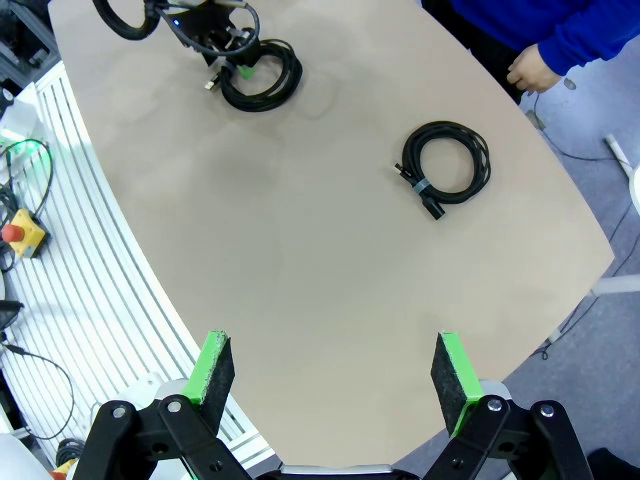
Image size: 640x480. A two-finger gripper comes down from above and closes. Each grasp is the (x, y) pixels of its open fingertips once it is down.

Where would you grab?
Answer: [[407, 130], [431, 151]]

